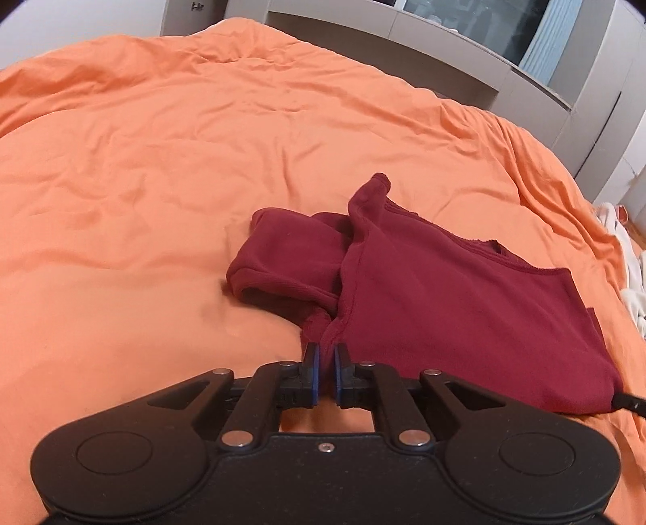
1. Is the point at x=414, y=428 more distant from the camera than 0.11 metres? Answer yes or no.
No.
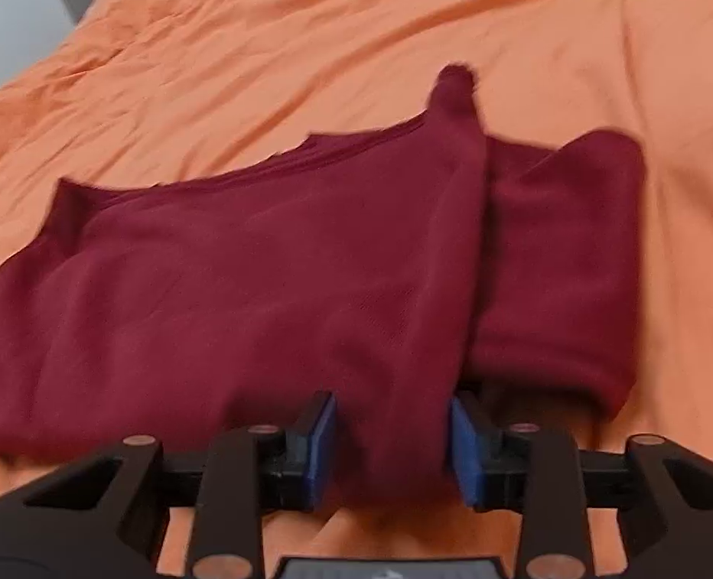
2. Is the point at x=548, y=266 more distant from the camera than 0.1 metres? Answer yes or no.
Yes.
